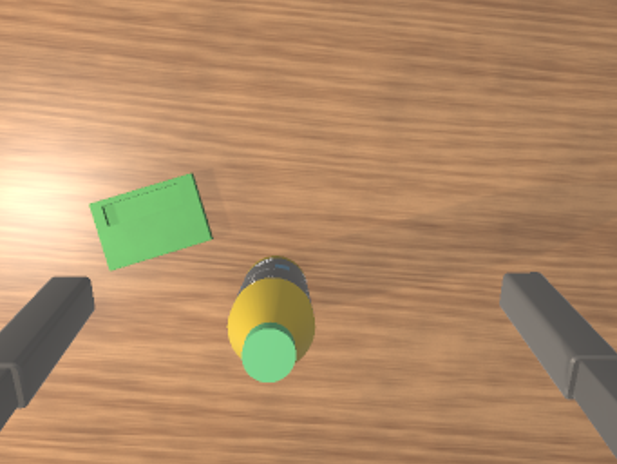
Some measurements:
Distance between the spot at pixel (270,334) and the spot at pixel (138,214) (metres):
0.227 m
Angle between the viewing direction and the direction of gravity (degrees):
6°
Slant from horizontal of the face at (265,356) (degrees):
0°
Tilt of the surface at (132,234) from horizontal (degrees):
0°
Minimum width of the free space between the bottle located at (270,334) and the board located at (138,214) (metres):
0.044 m
